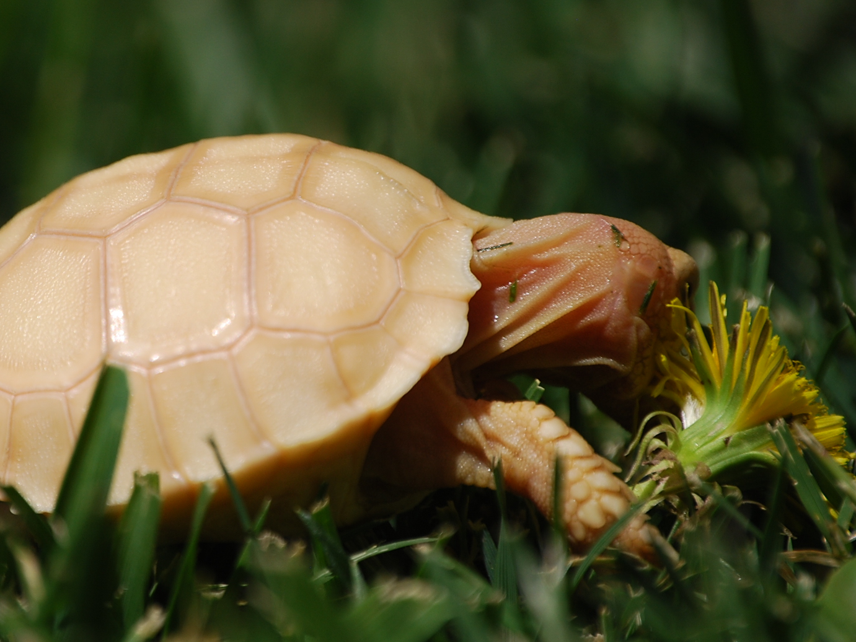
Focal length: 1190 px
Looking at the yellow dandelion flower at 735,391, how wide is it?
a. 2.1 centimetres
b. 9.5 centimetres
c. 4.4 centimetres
a. 2.1 centimetres
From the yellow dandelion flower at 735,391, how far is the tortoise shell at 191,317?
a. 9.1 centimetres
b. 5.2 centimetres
b. 5.2 centimetres
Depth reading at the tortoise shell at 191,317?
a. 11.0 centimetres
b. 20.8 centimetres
a. 11.0 centimetres
